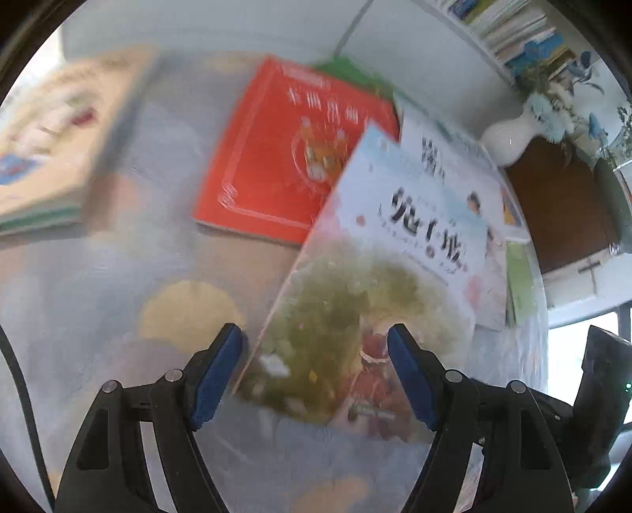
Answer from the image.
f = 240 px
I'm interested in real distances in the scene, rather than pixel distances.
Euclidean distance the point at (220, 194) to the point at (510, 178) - 62.6 centimeters
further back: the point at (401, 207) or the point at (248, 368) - the point at (401, 207)
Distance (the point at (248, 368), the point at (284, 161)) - 12.3 centimeters
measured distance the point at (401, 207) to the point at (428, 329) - 9.1 centimeters
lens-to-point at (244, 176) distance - 13.1 centimeters
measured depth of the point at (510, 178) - 41.5 centimeters
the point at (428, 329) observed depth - 15.4 centimeters
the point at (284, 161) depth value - 14.4 centimeters
